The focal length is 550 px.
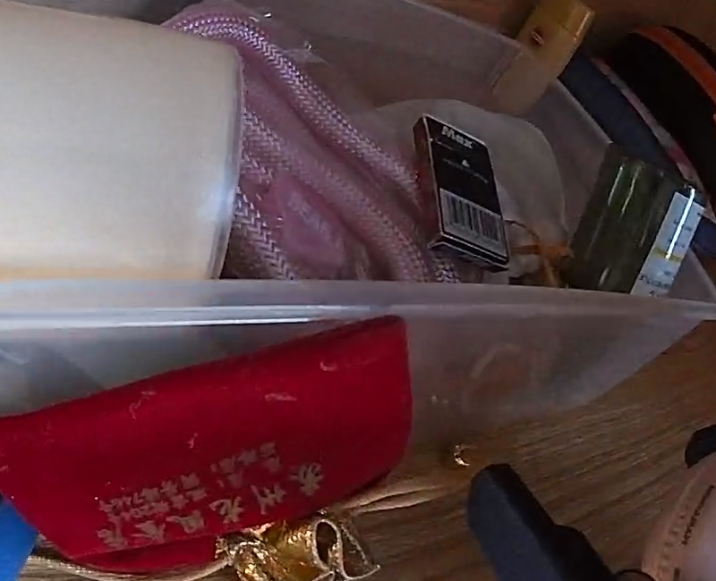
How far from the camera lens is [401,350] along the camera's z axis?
0.081 meters

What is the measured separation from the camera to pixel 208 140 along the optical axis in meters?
0.069

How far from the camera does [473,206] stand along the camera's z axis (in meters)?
0.158

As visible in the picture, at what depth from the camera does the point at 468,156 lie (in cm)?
16.9

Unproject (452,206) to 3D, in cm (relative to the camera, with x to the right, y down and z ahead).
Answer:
(2.7, -2.3, 15.3)

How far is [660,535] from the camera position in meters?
0.116

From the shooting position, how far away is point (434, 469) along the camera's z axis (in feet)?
0.524

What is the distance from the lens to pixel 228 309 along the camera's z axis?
0.068 metres

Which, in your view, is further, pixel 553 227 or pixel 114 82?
pixel 553 227

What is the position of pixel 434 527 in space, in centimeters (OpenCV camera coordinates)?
(2.4, 6.8, 14.8)

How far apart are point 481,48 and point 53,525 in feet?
0.813

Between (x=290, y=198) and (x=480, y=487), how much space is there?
8.1 cm

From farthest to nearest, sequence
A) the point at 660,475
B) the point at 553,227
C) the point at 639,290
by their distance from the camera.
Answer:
the point at 660,475
the point at 553,227
the point at 639,290

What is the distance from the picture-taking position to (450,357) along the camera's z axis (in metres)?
0.105

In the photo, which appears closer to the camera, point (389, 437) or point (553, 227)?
point (389, 437)

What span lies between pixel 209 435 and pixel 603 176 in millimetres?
154

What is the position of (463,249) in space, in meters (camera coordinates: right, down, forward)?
(0.029, -0.011, 0.148)

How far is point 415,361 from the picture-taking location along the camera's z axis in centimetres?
10.1

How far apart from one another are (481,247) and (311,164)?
52 millimetres

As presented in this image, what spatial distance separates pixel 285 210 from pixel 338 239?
18 mm

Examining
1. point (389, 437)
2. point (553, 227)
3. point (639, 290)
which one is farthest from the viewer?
point (553, 227)
